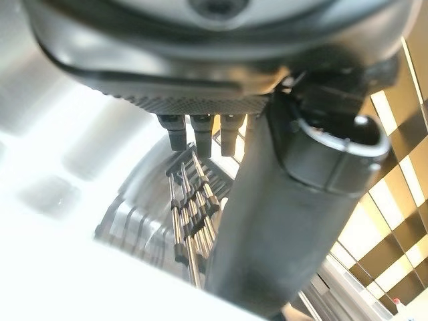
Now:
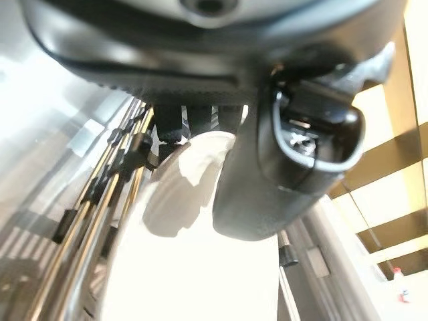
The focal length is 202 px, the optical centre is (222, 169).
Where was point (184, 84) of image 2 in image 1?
on the gripper
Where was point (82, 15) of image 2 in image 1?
on the gripper
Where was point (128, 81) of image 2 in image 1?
on the gripper
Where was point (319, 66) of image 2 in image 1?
on the gripper
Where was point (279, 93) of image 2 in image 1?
moved
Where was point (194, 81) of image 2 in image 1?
on the gripper
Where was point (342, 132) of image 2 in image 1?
on the gripper
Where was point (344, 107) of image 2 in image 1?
on the gripper
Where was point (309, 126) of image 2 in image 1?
moved
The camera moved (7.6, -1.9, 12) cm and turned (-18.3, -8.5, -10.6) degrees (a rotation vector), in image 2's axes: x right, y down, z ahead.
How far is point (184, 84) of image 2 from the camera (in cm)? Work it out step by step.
Same point in image 1: it moves with the camera, so can't triangulate
Depth by eye: about 6.0 cm
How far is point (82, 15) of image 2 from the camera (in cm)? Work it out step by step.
Same point in image 1: it moves with the camera, so can't triangulate
Depth by eye: about 4.2 cm
